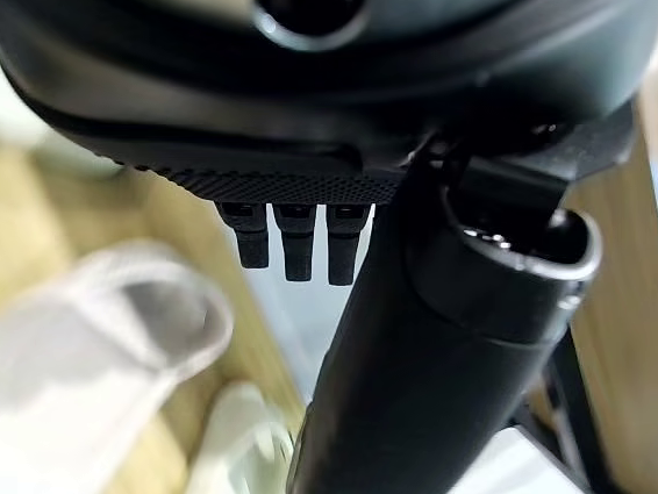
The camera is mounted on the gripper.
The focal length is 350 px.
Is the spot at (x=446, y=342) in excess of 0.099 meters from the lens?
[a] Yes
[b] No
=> [b] No
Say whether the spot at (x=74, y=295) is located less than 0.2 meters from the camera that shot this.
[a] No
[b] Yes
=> [a] No
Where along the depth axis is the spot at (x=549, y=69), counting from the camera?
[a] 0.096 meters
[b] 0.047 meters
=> [b] 0.047 meters
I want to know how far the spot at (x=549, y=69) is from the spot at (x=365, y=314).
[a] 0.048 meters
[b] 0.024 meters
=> [a] 0.048 meters
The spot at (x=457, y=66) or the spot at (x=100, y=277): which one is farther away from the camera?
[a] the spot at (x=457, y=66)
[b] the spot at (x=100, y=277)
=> [b] the spot at (x=100, y=277)
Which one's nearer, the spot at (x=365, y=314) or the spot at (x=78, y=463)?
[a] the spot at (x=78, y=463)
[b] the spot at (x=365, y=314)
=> [b] the spot at (x=365, y=314)
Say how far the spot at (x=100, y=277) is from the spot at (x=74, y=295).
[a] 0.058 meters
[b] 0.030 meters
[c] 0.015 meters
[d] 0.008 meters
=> [b] 0.030 meters
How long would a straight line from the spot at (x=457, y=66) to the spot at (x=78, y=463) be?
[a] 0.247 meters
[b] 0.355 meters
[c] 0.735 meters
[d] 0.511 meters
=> [a] 0.247 meters
